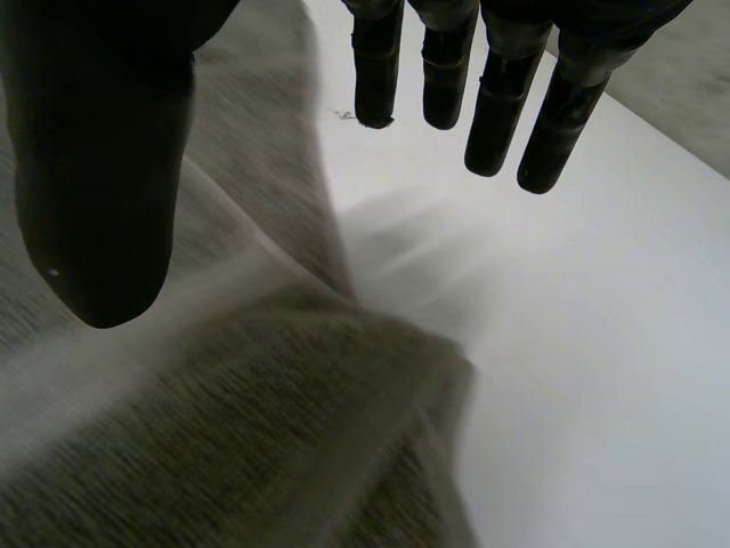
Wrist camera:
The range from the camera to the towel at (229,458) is 14.9 centimetres.
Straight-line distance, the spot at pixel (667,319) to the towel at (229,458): 27.7 centimetres.
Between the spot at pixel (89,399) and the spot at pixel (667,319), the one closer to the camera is the spot at pixel (89,399).
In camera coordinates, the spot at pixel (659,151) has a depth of 50.3 centimetres.
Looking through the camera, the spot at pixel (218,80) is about 27.4 centimetres away.
